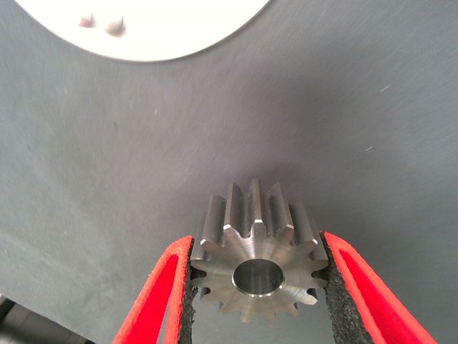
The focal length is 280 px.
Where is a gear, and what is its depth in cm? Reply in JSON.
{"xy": [255, 269], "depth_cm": 8.7}
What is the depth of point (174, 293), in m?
0.070
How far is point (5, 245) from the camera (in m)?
0.167
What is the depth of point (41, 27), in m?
0.112
